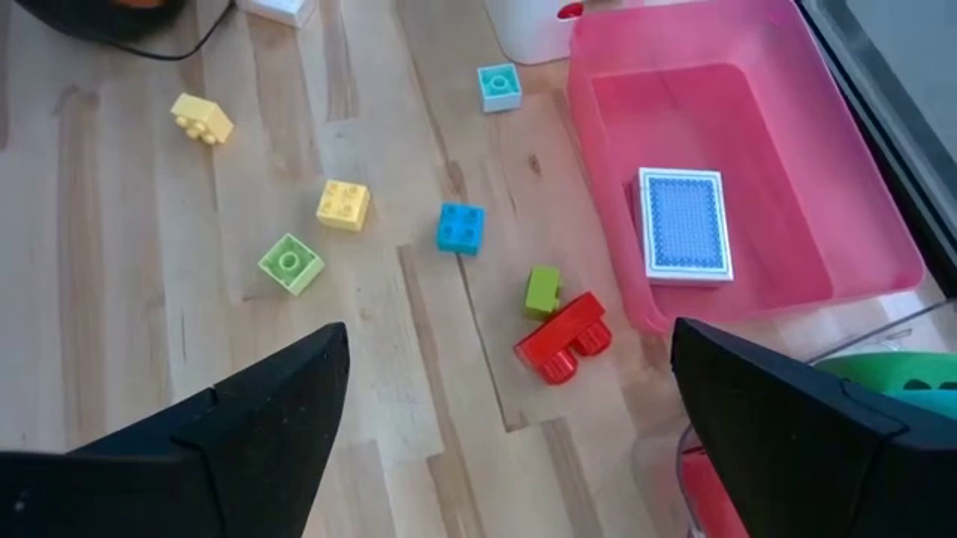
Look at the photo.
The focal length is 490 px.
(1) Working left-to-right across the frame, which of the red plastic block @ column 576, row 331 and the lime green block @ column 290, row 262 gets handled last, the lime green block @ column 290, row 262 or the red plastic block @ column 576, row 331?
Solution: the red plastic block
(2) If the yellow block @ column 201, row 117 is tapped gently on its left side as the camera sees it, so it shifts a bit, are the red plastic block @ column 576, row 331 and the yellow block @ column 201, row 117 closer together or further apart afterwards?
Solution: closer together
(3) To keep the lime green block @ column 290, row 262 in view, which half of the photo should you cover, the right or left?
Solution: right
(4) If the camera were rotated 180 degrees about its viewing axis, would the yellow block @ column 201, row 117 appear to the right of the gripper?
Solution: yes
